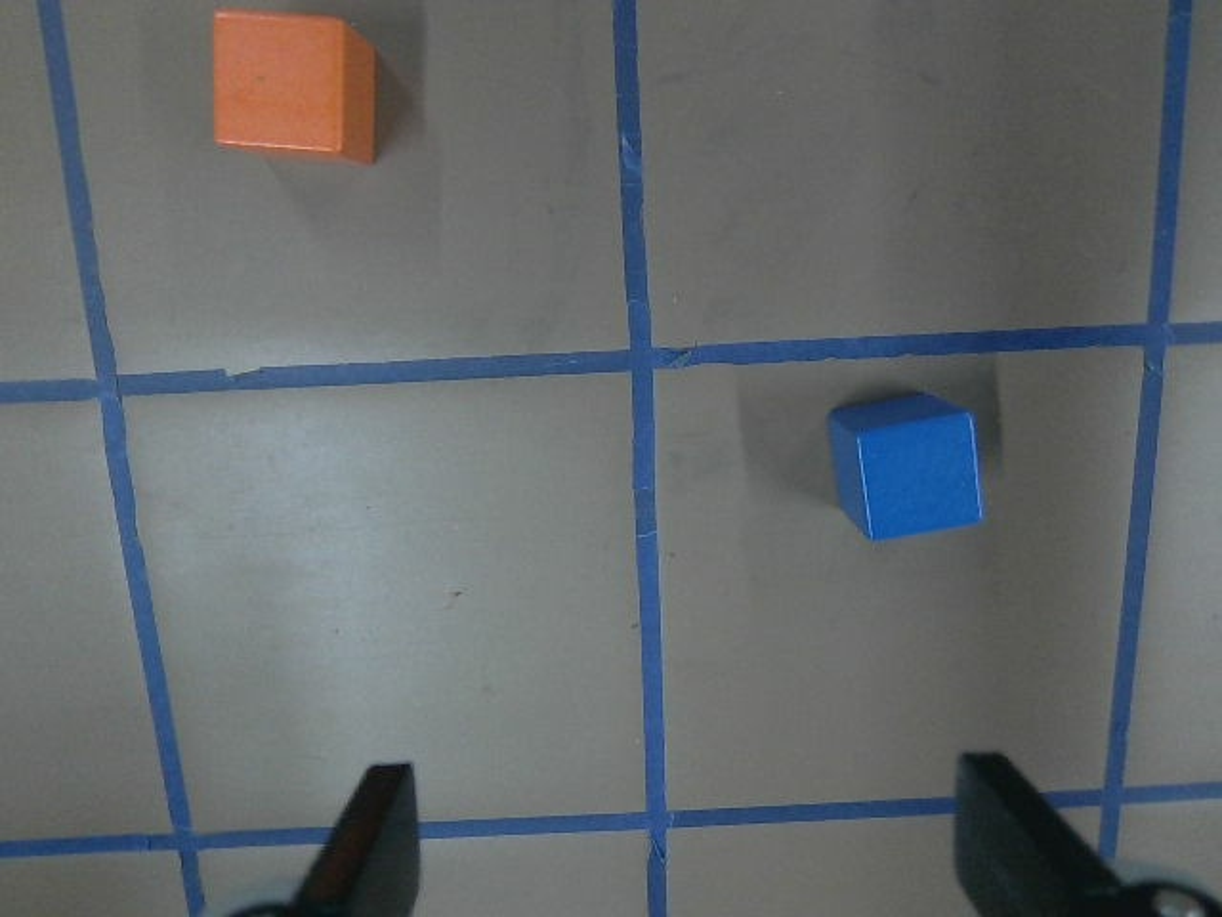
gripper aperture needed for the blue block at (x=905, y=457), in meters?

0.06 meters

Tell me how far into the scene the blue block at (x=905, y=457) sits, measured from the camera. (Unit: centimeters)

37 centimeters

